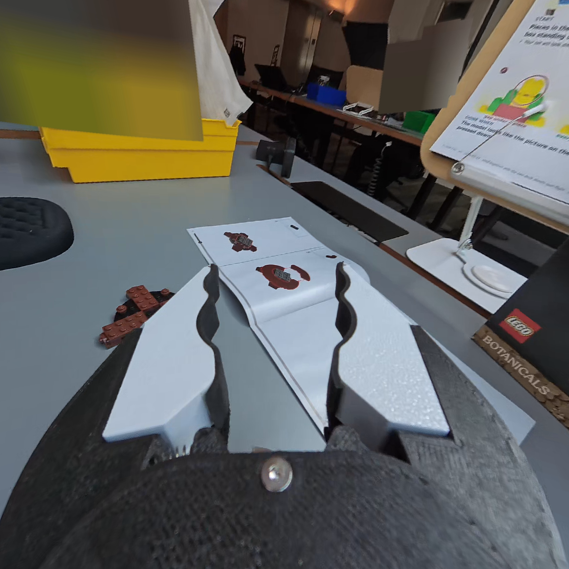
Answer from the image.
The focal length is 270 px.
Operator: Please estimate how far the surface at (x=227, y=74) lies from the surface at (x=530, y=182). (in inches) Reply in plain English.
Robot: From the surface at (x=227, y=74) to the surface at (x=530, y=182) it is 17.7 in.
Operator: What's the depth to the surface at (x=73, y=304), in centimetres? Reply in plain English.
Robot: From the lens, the surface at (x=73, y=304) is about 23.8 cm away.
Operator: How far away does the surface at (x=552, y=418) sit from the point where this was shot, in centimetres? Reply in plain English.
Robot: In camera coordinates, the surface at (x=552, y=418) has a depth of 24.5 cm.
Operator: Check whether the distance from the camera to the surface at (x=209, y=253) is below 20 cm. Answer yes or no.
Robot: No
